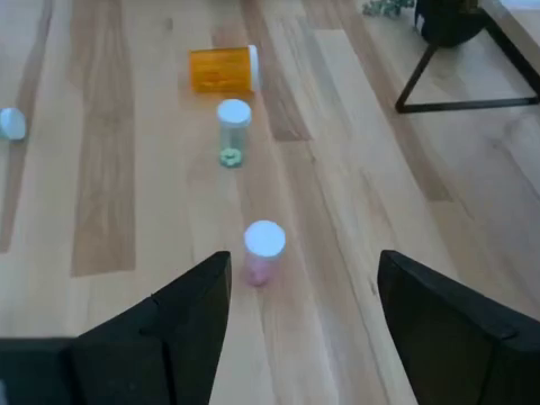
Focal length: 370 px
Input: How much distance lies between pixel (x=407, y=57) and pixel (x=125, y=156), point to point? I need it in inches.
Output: 14.5
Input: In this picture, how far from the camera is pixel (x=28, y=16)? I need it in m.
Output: 0.418
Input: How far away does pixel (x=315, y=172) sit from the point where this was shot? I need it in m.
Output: 0.349
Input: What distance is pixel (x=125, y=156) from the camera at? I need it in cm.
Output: 33.1
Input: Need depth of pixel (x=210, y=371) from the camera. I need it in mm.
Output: 85
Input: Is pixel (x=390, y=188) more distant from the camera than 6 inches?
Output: Yep
